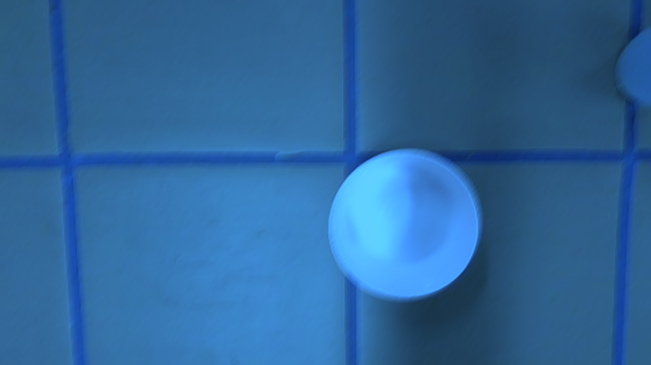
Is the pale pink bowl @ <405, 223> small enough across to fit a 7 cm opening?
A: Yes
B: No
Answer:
B: No
